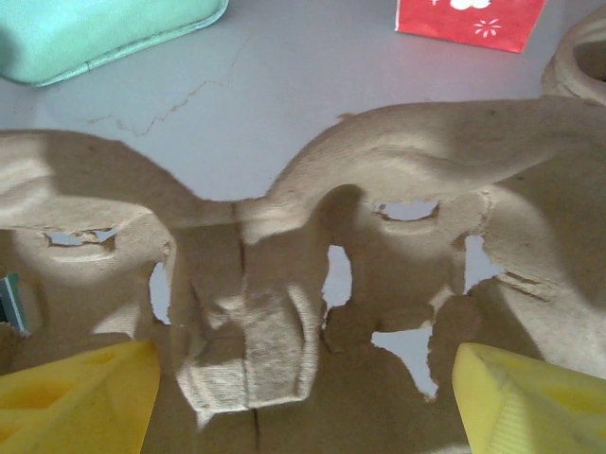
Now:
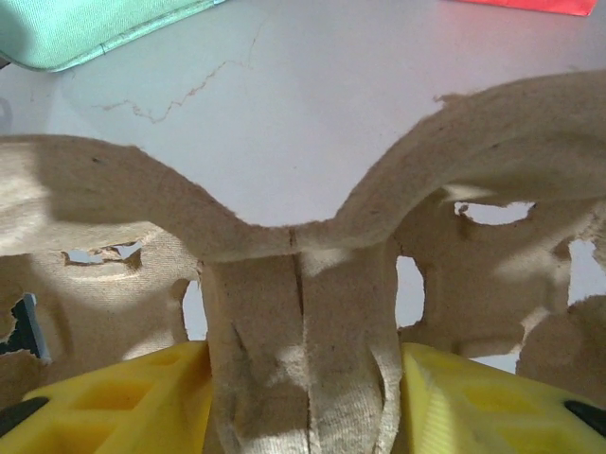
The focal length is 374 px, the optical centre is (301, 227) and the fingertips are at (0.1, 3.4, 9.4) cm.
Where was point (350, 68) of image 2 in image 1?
[321, 90]
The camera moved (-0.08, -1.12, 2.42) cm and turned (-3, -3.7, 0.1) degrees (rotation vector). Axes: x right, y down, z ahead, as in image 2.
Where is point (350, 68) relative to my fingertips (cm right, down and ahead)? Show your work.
In image 1: (321, 90)
Lens distortion: small
With the camera's turn undone = (321, 90) rotated by (3, 3.7, -0.1) degrees = (346, 66)
Shift in x = 346 - 350 = -4 px, too small to triangulate
Depth ~ 30.1 cm
Right of the camera = (x - centre x) * depth / focal length = (350 - 301) * 30.1 / 374 = 3.9 cm
Down from the camera = (y - centre y) * depth / focal length = (68 - 227) * 30.1 / 374 = -12.8 cm
From the fingertips = (right, down, depth) - fingertips = (3.9, -12.8, 30.1) - (0.1, 3.4, 9.4) = (3.8, -16.2, 20.7) cm
Between the fingers? no
